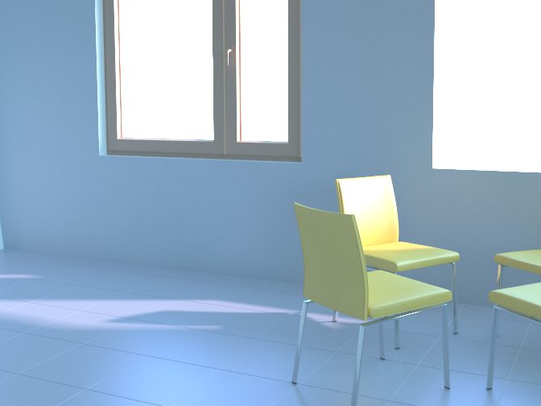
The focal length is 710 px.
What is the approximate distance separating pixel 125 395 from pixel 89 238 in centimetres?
237

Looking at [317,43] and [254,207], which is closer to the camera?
[317,43]

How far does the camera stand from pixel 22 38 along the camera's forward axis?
4.93 metres

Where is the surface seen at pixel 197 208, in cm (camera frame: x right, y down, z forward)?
(-46, 3, 447)

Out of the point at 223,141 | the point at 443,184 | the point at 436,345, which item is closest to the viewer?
the point at 436,345

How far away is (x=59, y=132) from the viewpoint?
16.1 feet

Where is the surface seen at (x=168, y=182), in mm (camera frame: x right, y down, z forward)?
(-648, -132, 4546)

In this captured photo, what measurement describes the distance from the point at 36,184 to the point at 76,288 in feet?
3.97

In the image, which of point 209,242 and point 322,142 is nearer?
point 322,142

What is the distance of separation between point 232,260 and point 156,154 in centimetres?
87

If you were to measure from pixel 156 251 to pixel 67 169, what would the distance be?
2.92 ft

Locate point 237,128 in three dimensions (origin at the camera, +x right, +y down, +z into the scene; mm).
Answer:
(-204, -455, 4338)

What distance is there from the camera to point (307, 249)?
8.74 ft

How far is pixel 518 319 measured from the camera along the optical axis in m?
3.54

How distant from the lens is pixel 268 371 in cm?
289

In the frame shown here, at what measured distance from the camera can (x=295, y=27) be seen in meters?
4.08

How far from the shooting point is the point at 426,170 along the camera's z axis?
150 inches

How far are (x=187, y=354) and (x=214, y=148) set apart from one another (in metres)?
1.66

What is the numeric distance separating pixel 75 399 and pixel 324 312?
1.44 metres

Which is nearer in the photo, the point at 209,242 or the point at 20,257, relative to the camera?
the point at 209,242

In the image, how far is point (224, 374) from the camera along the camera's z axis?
2856mm

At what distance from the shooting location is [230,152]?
4377 millimetres

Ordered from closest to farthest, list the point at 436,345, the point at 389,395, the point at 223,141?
the point at 389,395, the point at 436,345, the point at 223,141
